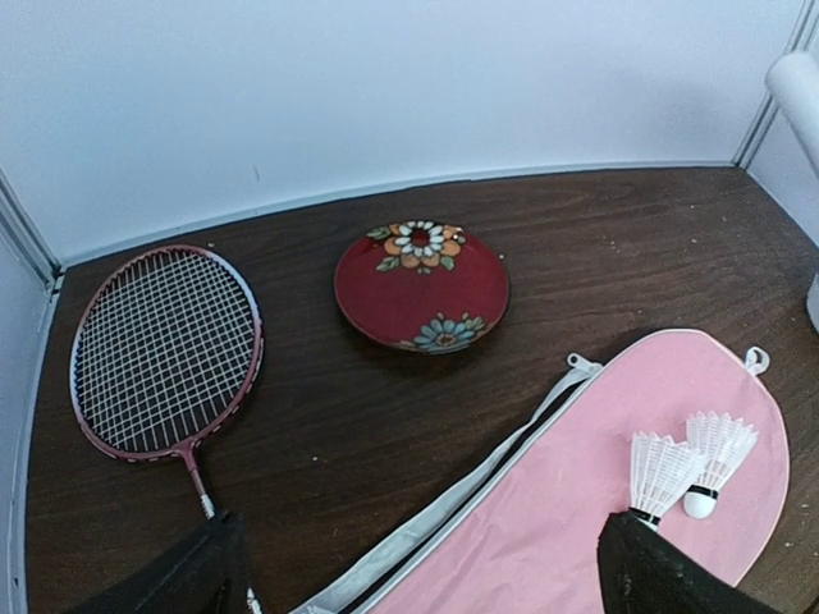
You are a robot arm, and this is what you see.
Operator: From the pink-handled racket, is the gripper toward the left or right edge of the image?
Robot: right
Operator: To end up at the pink-handled racket, should the dark red flowered dish @ (422, 287) be nudged left or right?
Robot: left
Operator: Would going 18 cm forward take the gripper's fingertips beyond the dark red flowered dish @ (422, 287)? (yes/no)
Robot: no
